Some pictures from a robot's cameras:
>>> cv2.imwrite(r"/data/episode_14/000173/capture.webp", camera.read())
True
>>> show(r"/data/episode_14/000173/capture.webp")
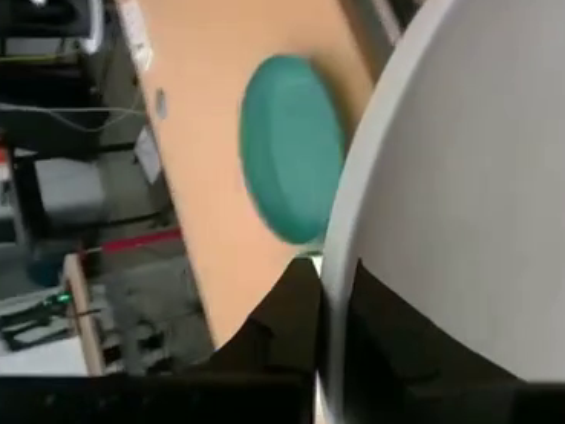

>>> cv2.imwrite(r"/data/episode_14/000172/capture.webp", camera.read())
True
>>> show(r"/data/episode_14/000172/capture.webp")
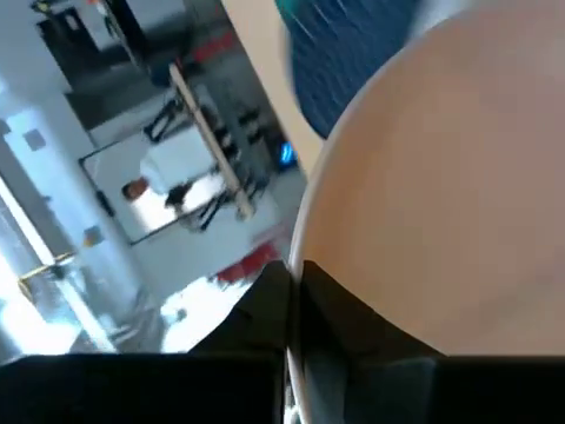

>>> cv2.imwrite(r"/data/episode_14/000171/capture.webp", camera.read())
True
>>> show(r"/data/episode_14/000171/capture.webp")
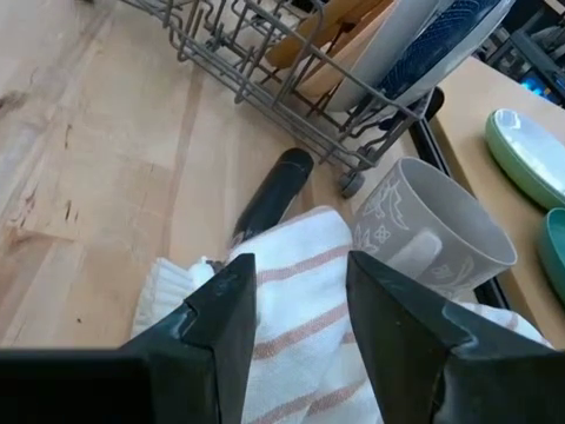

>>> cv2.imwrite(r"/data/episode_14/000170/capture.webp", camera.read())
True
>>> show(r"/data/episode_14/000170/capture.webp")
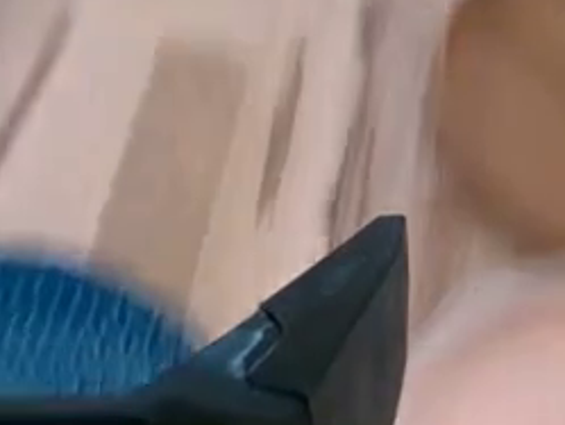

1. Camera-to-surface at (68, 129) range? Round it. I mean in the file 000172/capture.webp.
roughly 3.2 m
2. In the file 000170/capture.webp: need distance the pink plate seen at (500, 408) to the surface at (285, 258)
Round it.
roughly 0.1 m
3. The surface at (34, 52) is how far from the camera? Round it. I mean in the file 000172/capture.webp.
roughly 3.0 m
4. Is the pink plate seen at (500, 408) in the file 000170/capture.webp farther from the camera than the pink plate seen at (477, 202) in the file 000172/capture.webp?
yes
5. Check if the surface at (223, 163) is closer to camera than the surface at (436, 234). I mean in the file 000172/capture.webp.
no
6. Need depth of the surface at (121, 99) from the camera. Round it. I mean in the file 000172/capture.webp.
roughly 3.3 m
